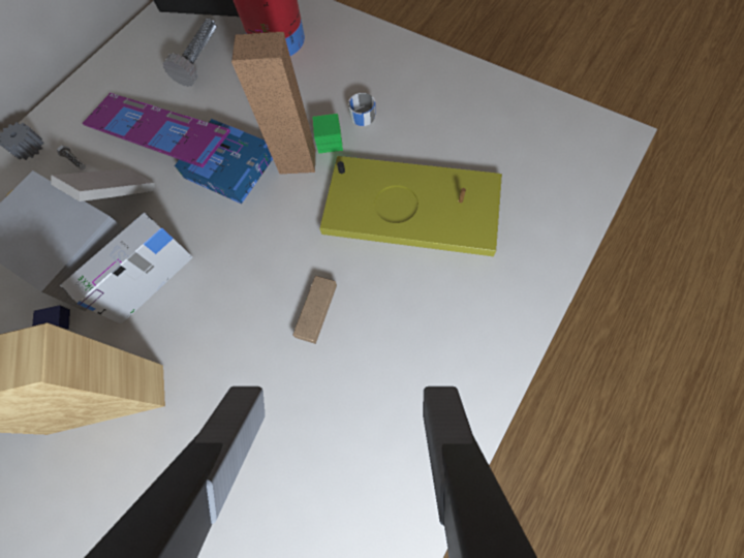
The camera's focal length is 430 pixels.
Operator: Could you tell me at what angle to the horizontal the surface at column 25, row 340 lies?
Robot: 0 degrees
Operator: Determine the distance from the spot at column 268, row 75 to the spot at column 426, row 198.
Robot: 0.191m
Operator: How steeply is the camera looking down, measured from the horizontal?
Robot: 68 degrees
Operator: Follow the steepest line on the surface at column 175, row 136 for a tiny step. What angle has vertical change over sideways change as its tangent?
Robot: 8 degrees
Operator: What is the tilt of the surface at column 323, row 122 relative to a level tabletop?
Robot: 0 degrees
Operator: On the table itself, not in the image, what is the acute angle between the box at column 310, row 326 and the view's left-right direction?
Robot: 73 degrees
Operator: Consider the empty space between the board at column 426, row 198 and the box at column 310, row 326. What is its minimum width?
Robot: 0.052m
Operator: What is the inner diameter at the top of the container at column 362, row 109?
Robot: 0.029m
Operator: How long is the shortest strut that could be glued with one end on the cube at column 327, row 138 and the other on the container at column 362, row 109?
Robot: 0.017m
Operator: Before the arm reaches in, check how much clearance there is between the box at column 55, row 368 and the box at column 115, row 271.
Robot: 0.052m
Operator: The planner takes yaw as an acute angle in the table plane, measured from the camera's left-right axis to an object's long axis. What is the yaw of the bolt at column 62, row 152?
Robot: 39 degrees
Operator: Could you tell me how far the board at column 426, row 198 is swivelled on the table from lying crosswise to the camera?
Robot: 10 degrees
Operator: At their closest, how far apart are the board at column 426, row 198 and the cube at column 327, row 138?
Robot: 0.017m
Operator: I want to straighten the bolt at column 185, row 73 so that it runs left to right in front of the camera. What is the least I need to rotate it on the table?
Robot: 71 degrees
